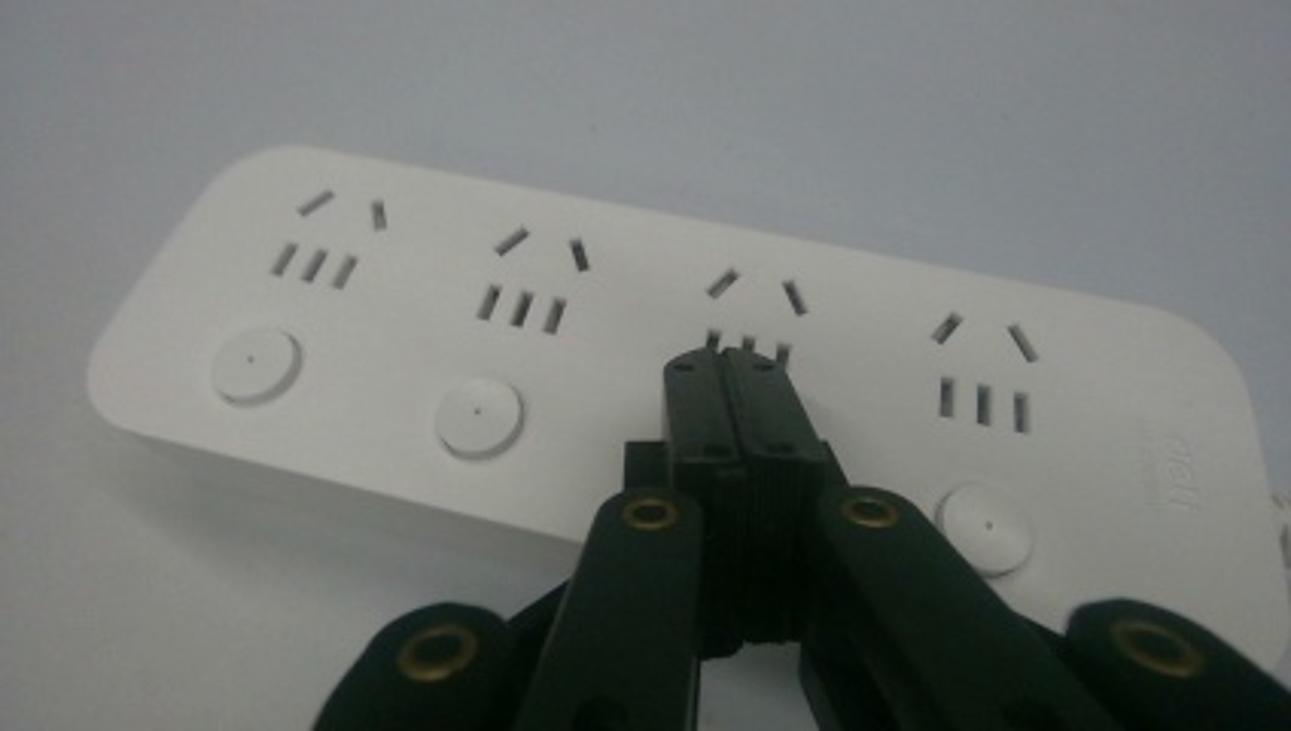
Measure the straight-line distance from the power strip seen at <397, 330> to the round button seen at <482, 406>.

~2.3 cm

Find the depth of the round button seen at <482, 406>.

~11.0 cm

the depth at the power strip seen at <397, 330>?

~11.8 cm

